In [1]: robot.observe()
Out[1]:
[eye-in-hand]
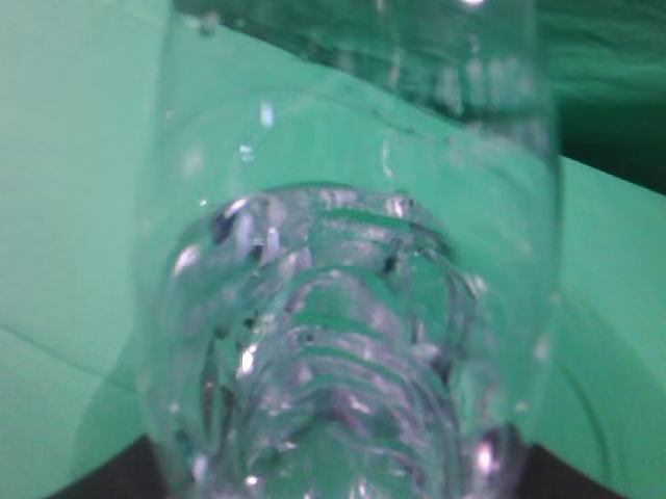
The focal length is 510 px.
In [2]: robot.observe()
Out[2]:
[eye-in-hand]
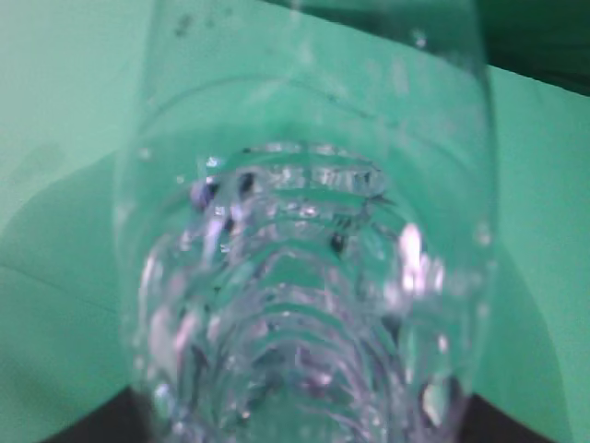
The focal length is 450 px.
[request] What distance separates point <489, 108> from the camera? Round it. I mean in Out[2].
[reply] 16 in
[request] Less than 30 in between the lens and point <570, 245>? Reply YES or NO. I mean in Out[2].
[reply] YES
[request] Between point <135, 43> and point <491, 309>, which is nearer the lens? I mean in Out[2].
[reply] Point <491, 309>
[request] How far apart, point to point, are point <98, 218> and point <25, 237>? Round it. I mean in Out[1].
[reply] 2 in
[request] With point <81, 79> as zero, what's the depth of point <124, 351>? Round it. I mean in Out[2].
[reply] -5 in
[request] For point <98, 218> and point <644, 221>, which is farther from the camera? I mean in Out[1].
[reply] Point <644, 221>
